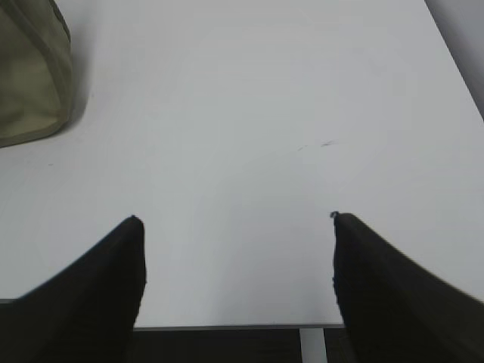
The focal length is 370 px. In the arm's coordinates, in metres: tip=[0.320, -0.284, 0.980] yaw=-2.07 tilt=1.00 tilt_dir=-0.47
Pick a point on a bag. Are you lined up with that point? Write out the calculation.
Bag: at (30, 76)
Spot straight below the gripper: (248, 347)
Error right in the picture ≈ -0.213 m
Error up in the picture ≈ 0.245 m
Picture right, in the arm's axes = (cos(yaw), sin(yaw)) = (cos(-2.07), sin(-2.07)) = (-0.479, -0.878)
Picture up, in the arm's axes = (-sin(yaw), cos(yaw)) = (0.878, -0.479)
Move = error right × picture right + error up × picture up = -0.213 × (-0.479, -0.878) + 0.245 × (0.878, -0.479) = (0.317, 0.070) m
Target = tip + move = (0.320, -0.284) + (0.317, 0.070) = (0.637, -0.214) m
Length of the move = √(0.317² + 0.070²) = 0.325 m
Lined up (within 0.02 m)? 0.325 ≥ 0.02, so no
